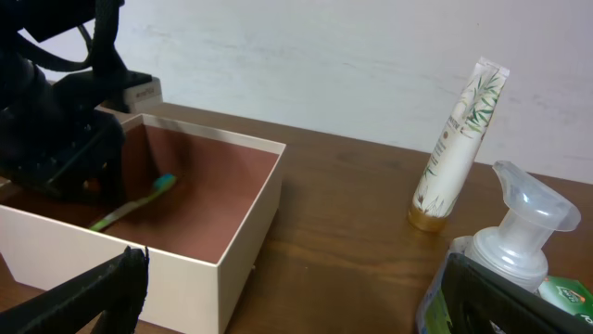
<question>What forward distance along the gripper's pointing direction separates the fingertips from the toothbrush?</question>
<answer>about 27.8 cm</answer>
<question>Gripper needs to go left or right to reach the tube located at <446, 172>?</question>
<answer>right</answer>
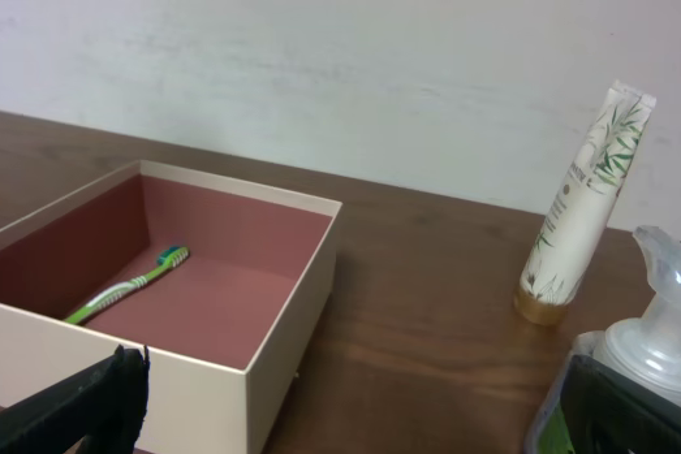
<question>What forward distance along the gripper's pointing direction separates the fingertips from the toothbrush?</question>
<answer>about 27.3 cm</answer>
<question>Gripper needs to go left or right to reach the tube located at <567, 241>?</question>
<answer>right</answer>
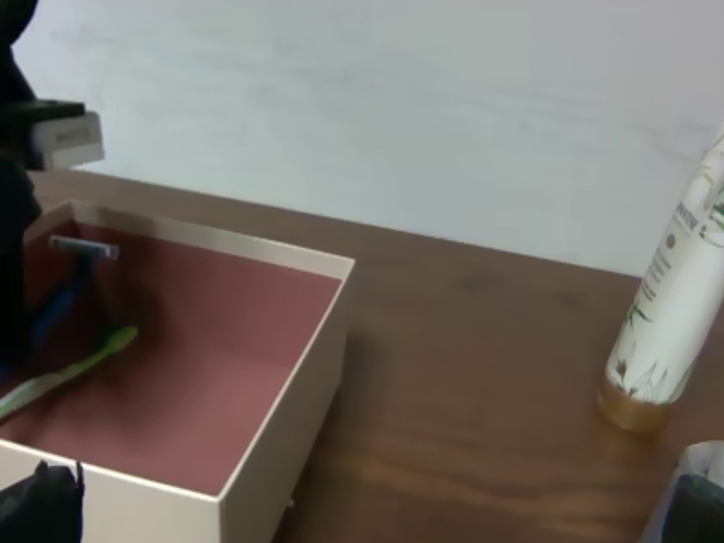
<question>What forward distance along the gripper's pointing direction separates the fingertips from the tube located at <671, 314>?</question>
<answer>about 23.2 cm</answer>
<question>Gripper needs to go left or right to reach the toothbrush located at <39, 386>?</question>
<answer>left</answer>
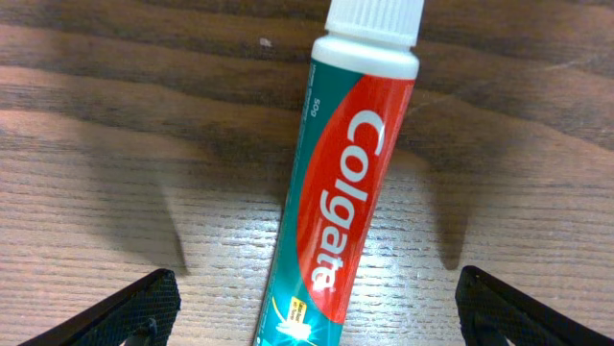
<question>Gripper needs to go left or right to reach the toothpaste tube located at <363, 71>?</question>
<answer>right</answer>
